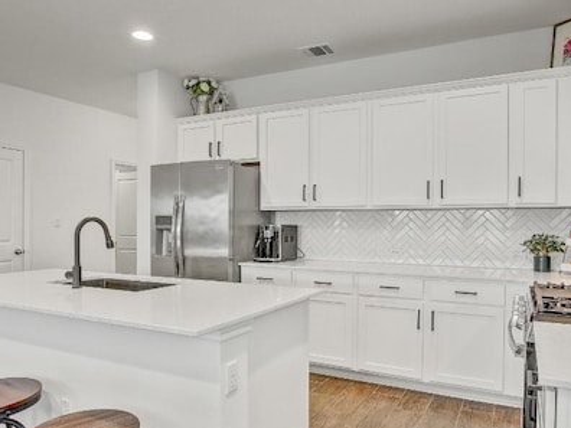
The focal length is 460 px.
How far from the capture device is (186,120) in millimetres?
4621

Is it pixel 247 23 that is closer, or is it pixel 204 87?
pixel 247 23

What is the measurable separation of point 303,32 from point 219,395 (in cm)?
288

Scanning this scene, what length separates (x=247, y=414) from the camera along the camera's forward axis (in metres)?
1.78

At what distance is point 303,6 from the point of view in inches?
126

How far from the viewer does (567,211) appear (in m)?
3.25

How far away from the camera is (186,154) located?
15.2ft

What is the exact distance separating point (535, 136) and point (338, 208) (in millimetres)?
1580

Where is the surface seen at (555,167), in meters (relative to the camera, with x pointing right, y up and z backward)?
(1.87, 0.32, -3.07)

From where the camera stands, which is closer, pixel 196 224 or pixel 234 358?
pixel 234 358

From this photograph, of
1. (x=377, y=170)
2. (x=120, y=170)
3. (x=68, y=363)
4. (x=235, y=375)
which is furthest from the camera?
(x=120, y=170)

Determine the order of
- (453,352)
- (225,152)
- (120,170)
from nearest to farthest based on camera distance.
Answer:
1. (453,352)
2. (225,152)
3. (120,170)

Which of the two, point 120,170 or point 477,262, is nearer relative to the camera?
point 477,262

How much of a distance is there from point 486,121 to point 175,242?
2718mm

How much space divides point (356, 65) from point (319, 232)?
157 cm

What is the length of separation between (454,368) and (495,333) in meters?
0.37

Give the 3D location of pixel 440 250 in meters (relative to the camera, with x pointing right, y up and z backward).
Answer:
(1.28, -0.30, -3.69)

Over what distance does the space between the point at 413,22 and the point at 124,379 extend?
3.03m

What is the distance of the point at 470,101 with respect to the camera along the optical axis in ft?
10.9

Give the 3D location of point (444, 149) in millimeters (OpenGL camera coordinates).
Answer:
(1215, 491, -3421)

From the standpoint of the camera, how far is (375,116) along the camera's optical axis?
145 inches

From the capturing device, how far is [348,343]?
348 centimetres

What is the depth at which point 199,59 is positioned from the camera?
13.9 feet
